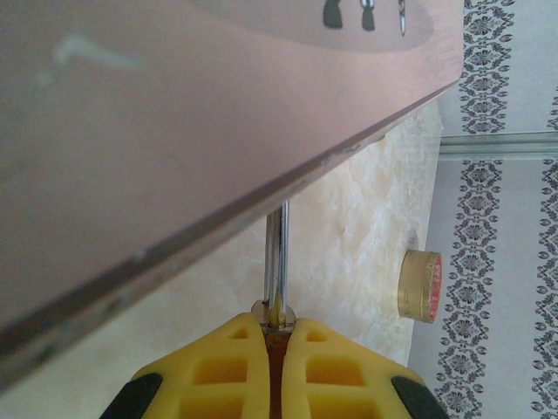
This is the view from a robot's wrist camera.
As for the spot at (202, 304) and the spot at (543, 141), the farther away is the spot at (543, 141).
Looking at the spot at (385, 353) and the spot at (98, 352), what sits nearer the lens is the spot at (98, 352).
The distance from the camera to the spot at (202, 375) is 2.7 inches.
The spot at (191, 308) lies at roughly 5.7 inches from the camera.
The depth of the spot at (365, 366) is 2.6 inches.
